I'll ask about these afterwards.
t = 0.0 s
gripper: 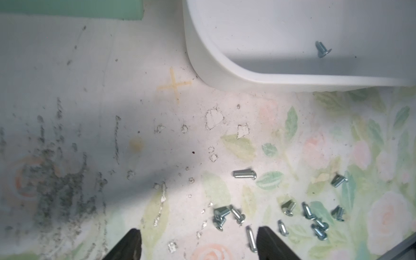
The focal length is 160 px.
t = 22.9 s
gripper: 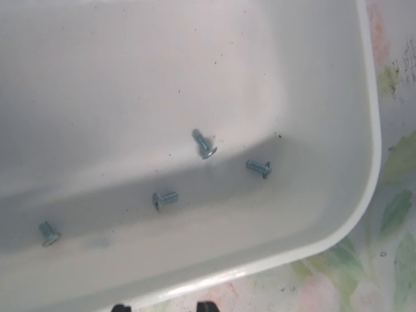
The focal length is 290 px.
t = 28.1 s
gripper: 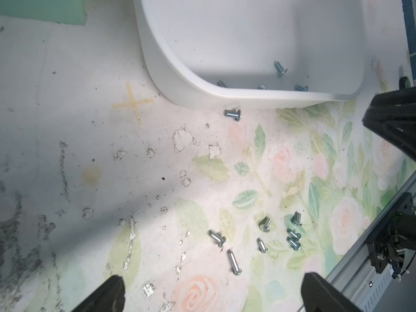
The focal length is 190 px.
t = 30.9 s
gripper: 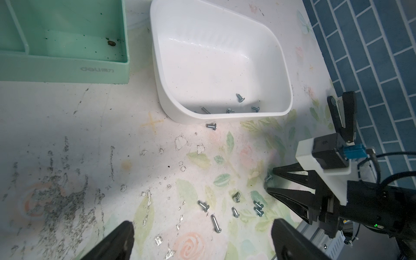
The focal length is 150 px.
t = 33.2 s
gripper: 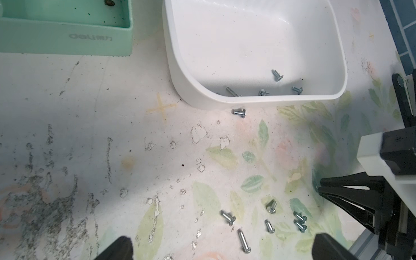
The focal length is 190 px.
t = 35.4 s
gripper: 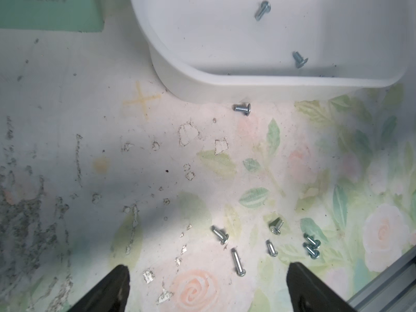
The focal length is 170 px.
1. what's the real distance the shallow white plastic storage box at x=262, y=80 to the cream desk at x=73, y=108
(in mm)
Best guess: 149mm.
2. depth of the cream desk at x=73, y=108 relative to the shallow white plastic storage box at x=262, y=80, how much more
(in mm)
That's about 27mm.
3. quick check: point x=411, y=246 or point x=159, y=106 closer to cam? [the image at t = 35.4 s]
I'd say point x=159, y=106.
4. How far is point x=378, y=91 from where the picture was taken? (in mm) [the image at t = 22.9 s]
250mm from the camera.
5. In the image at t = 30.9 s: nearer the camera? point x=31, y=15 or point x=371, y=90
It's point x=31, y=15.
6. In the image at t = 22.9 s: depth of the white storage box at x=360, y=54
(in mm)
Approximately 151mm.
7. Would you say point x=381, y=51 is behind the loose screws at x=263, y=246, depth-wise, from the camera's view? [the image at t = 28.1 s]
Yes.
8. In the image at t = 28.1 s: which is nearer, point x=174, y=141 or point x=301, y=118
The closer one is point x=174, y=141.
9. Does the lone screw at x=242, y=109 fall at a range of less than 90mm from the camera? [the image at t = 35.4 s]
No.
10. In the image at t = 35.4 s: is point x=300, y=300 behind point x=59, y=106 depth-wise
No.
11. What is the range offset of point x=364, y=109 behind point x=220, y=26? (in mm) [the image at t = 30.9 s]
Just about 302mm.
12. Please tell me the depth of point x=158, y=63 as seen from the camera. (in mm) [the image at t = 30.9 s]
Somewhere near 161mm.
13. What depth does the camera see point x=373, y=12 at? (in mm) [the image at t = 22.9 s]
It's 243mm away.
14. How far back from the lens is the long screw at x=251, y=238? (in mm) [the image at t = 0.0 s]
177mm from the camera.
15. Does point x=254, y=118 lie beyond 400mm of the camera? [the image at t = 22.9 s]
No.
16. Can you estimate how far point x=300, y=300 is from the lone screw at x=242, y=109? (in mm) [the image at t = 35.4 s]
~151mm
